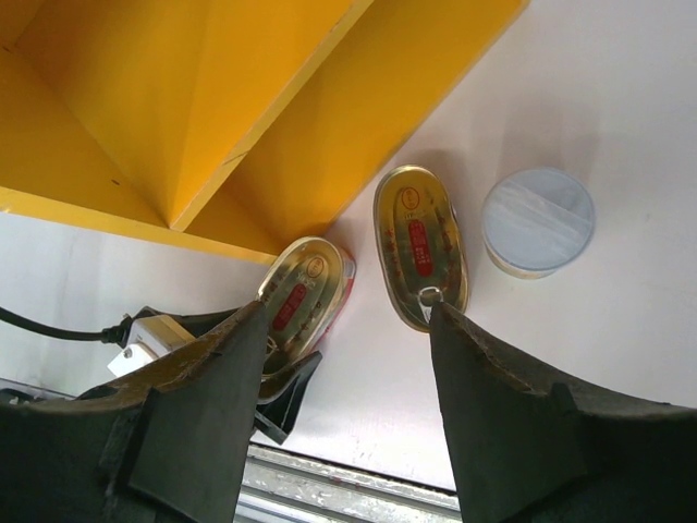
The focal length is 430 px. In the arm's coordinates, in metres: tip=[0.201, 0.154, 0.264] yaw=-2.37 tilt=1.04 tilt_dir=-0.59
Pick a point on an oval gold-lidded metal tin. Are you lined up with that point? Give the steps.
Oval gold-lidded metal tin: pixel (417, 231)
Where the gripper would land if lowered vertically: (435, 308)
Offset right in the image: about -0.010 m
Offset up in the image: about 0.066 m
Image right, in the arm's axes = (cos(yaw), sin(yaw)) = (cos(-2.37), sin(-2.37)) = (-0.717, -0.697)
Image up, in the arm's axes = (-sin(yaw), cos(yaw)) = (0.697, -0.717)
Move = offset right * image right + offset up * image up = -0.010 * (-0.717, -0.697) + 0.066 * (0.697, -0.717) = (0.053, -0.040) m
Target = tip + move = (0.201, 0.154) + (0.053, -0.040) = (0.254, 0.114) m
Distance to move = sqrt(0.053^2 + (-0.040)^2) = 0.066 m
Lined up (within 0.02 m)? 0.066 >= 0.02, so no
